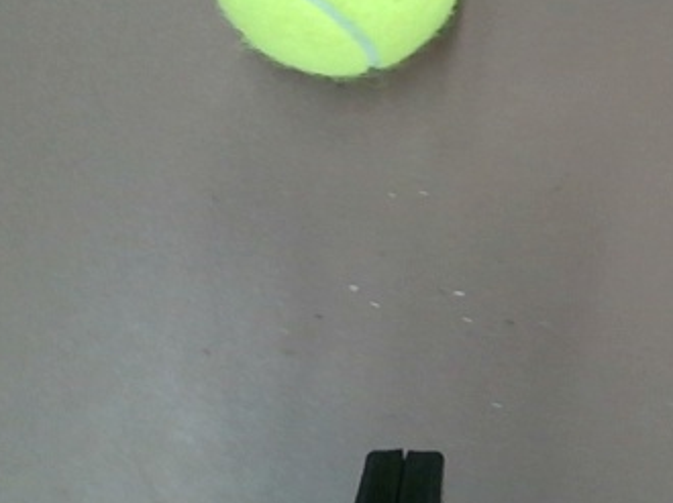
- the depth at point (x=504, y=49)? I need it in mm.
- ~246mm
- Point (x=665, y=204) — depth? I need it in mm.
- ~264mm
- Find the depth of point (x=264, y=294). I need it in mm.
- ~272mm
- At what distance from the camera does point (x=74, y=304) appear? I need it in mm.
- ~271mm
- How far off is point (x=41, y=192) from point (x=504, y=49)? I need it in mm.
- ~151mm
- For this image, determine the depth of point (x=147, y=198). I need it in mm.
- ~260mm
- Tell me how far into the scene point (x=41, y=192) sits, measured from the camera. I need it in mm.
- ~258mm
